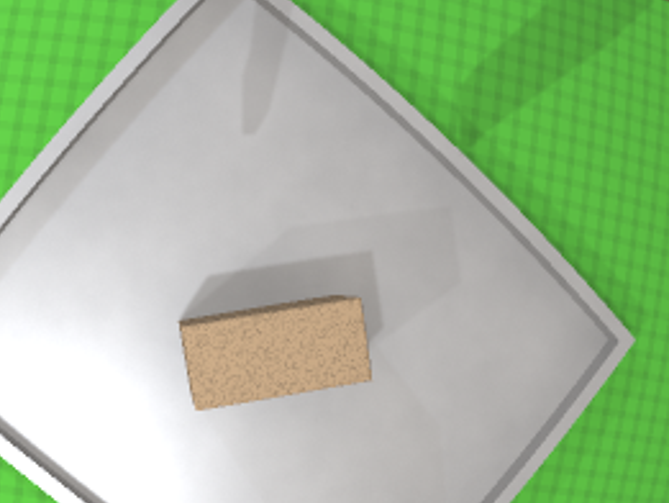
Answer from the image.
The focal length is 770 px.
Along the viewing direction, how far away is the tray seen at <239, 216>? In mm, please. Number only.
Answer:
377
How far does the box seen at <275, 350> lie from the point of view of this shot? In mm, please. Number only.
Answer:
328
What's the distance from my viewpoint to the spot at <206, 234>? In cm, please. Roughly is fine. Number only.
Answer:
37
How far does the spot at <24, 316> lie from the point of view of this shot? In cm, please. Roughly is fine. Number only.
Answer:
35
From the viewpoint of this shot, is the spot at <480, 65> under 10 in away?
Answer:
No.
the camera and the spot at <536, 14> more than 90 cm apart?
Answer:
No.
